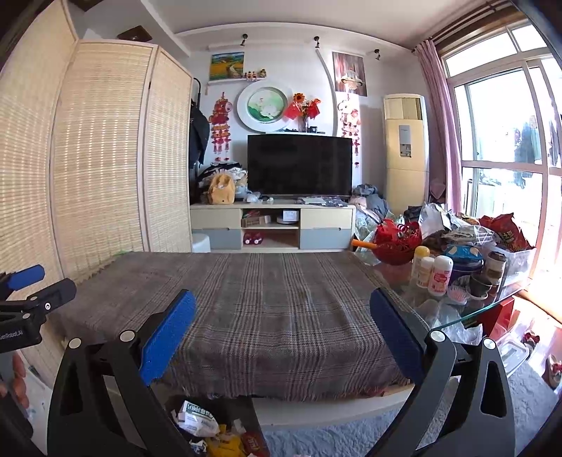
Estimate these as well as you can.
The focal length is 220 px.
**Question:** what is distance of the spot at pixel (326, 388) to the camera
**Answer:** About 0.36 m

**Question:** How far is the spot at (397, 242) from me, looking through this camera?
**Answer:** About 0.66 m

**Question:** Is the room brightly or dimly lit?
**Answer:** The room is brightly lit, with daylight coming in through the large windows.

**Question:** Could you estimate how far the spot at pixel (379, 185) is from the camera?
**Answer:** About 2.27 m

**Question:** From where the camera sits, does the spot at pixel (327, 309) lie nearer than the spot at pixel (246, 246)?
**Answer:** Yes

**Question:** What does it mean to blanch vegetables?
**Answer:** Boil them briefly, then chill them quickly

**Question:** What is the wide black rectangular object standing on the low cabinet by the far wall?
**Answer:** It is a flat-screen television.

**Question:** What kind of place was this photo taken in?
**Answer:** It was taken inside a home, in a lived-in room with a lot of belongings around.

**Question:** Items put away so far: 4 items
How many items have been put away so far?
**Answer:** So far, 4 items have been put away.

